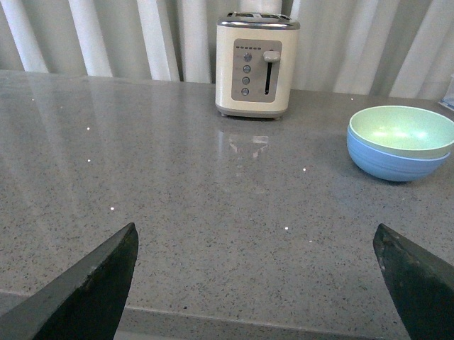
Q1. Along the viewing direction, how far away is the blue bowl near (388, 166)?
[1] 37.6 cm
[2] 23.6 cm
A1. [1] 37.6 cm

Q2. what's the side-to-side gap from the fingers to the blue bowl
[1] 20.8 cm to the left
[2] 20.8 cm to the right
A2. [2] 20.8 cm to the right

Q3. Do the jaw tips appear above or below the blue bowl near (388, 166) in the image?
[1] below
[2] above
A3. [1] below

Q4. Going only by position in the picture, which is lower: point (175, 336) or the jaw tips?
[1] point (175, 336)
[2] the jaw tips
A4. [1] point (175, 336)

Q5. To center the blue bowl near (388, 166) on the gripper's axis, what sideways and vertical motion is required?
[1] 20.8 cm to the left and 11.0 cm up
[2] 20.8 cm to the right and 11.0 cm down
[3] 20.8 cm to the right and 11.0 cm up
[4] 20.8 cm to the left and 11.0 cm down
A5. [2] 20.8 cm to the right and 11.0 cm down

